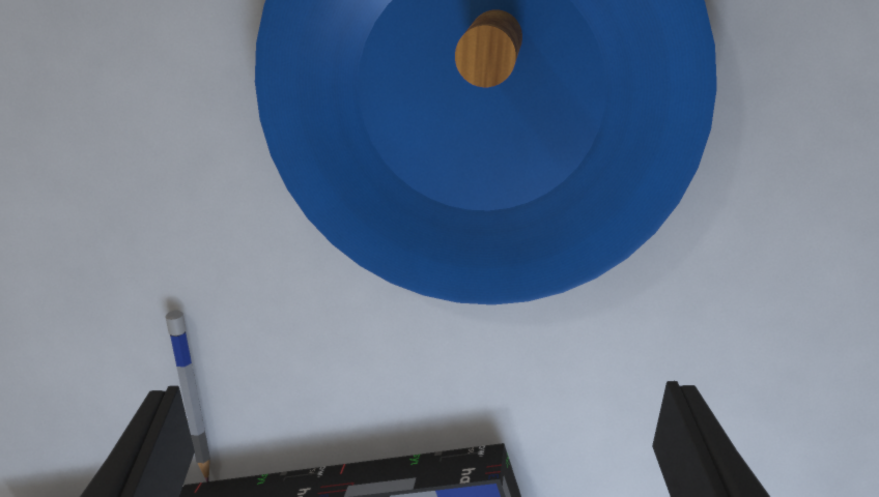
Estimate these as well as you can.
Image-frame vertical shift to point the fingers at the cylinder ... Up.
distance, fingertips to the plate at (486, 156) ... 18.6 centimetres.
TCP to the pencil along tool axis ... 19.1 centimetres.
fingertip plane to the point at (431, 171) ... 18.5 centimetres.
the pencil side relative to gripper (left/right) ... Left.
